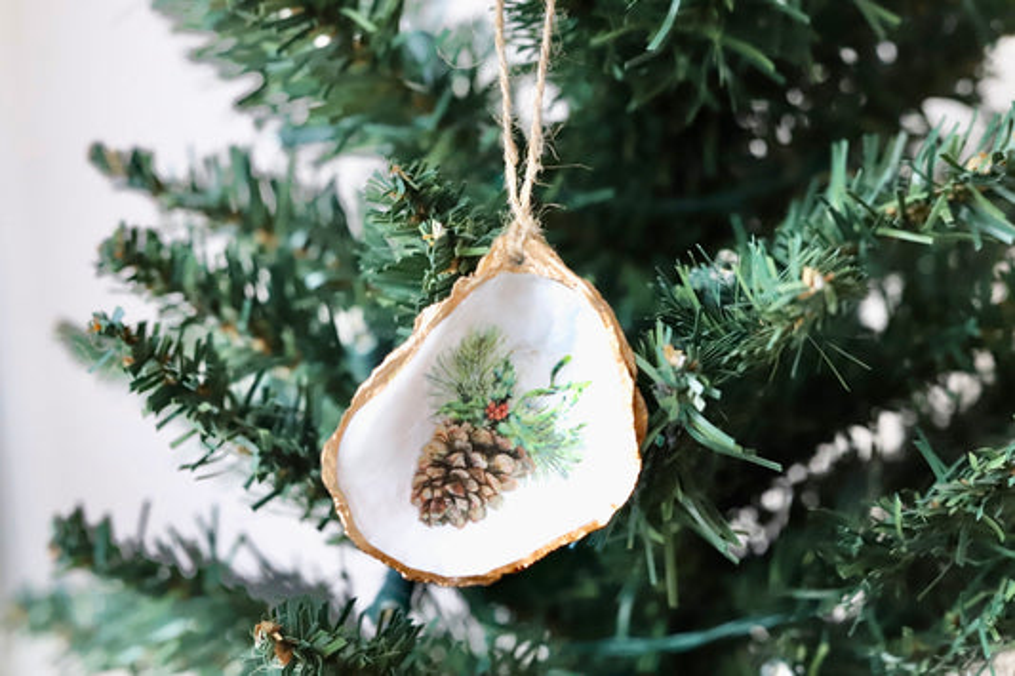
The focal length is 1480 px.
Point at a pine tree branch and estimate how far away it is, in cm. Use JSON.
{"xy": [227, 406], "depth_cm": 37.0}
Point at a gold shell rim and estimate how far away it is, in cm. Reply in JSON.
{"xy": [408, 349], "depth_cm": 32.7}
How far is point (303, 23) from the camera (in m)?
0.368
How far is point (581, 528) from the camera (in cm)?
32.4
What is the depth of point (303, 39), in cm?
37.2
